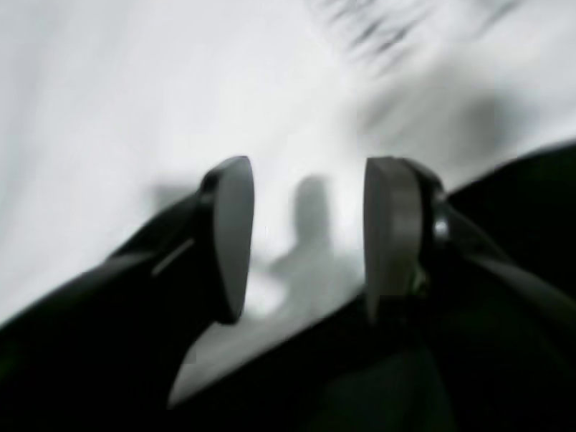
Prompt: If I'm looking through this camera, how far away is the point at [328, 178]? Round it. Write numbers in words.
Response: seventeen centimetres

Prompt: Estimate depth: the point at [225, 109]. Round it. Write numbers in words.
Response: seventeen centimetres

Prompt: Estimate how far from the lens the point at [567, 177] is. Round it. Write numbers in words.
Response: sixteen centimetres

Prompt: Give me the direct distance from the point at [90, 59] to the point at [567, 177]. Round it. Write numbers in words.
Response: twenty-two centimetres

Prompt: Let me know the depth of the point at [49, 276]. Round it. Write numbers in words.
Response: seventeen centimetres

